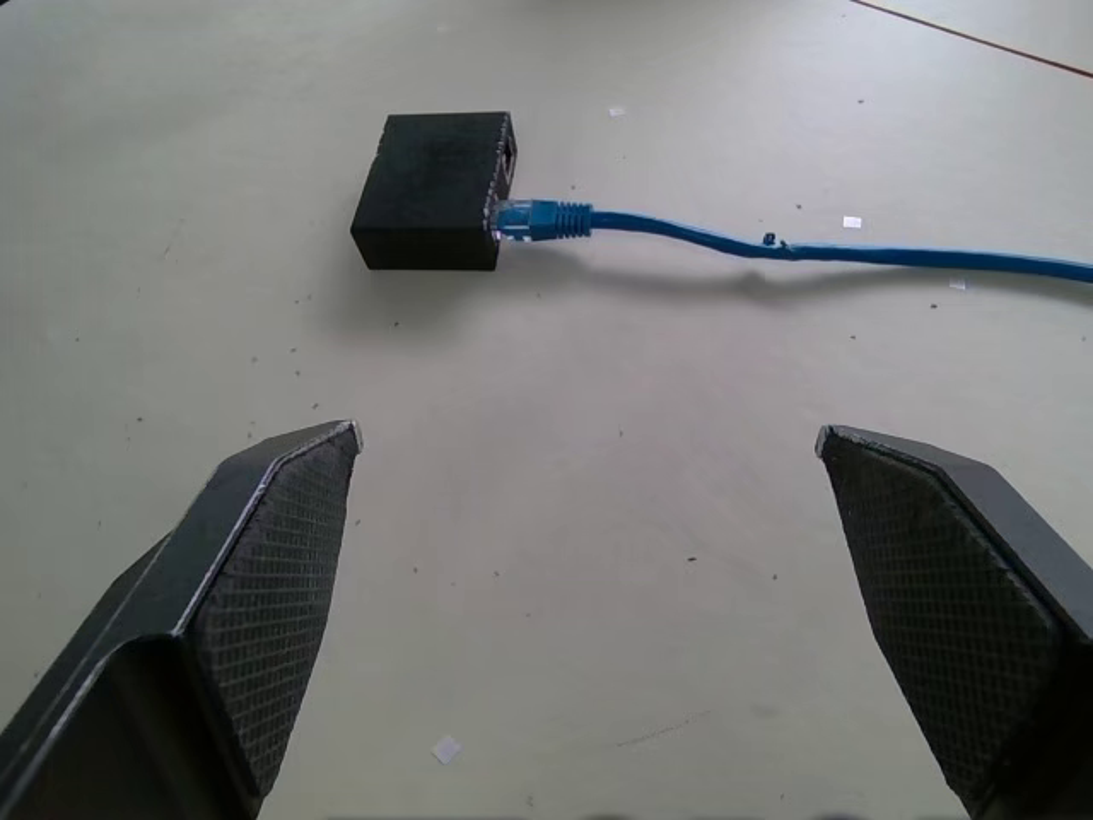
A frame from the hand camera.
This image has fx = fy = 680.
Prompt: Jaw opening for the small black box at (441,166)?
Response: Roughly 48 millimetres

